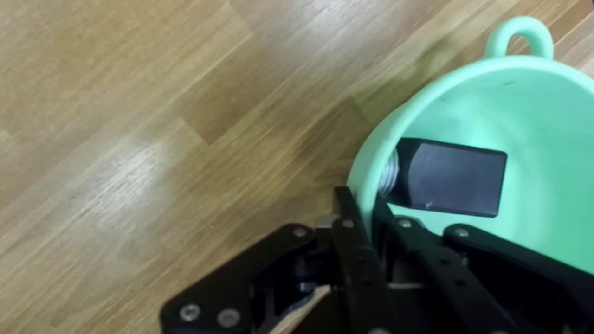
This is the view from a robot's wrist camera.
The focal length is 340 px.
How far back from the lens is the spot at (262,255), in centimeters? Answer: 10.5 centimeters
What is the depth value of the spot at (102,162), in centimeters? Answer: 16.1 centimeters
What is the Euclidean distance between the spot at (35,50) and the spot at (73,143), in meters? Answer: 0.040 meters
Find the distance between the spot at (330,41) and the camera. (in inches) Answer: 6.8 inches
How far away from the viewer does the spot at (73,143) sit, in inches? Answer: 6.1 inches
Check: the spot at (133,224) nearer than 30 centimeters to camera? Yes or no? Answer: yes
